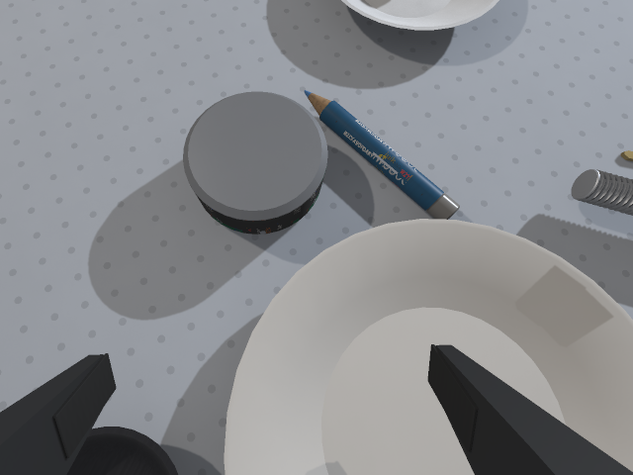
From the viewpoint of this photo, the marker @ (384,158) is 218 mm away.
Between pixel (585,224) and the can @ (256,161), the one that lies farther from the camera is pixel (585,224).
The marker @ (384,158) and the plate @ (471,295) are 97 mm apart.
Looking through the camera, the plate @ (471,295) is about 205 mm away.
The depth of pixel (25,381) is 171 mm.
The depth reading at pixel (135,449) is 163 mm.
